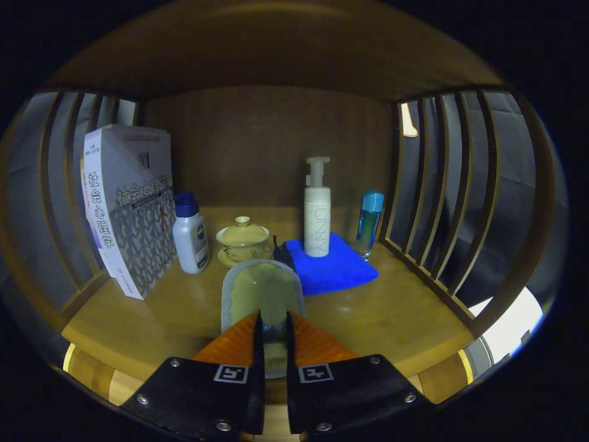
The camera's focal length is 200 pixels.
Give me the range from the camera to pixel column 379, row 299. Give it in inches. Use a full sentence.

Measured from the camera, pixel column 379, row 299 is 9.6 in away.

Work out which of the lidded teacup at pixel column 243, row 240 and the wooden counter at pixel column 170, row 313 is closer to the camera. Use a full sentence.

Looking at the lidded teacup at pixel column 243, row 240 and the wooden counter at pixel column 170, row 313, the camera sits closer to the wooden counter.

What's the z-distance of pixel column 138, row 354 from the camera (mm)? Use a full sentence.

The camera is separated from pixel column 138, row 354 by 111 mm.

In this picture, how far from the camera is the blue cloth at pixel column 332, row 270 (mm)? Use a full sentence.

The blue cloth at pixel column 332, row 270 sits 281 mm from the camera.

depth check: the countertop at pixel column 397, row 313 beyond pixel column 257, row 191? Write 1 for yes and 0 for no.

0

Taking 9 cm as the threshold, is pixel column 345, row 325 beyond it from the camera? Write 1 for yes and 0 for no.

1

